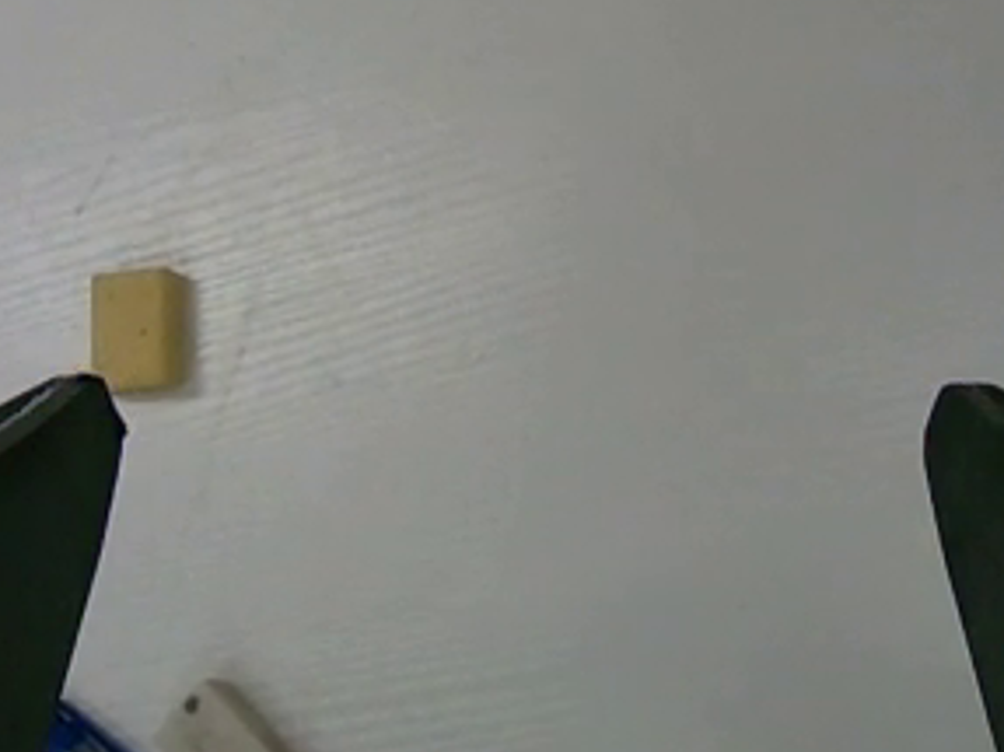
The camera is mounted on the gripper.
- The square beige eraser should sit in the middle of the final image. Trimming is not allowed, only adding canvas: which side, left or right?
A: right
B: left
- B
- Is the square beige eraser closer to the image's right edge than to its left edge?
A: yes
B: no
- B
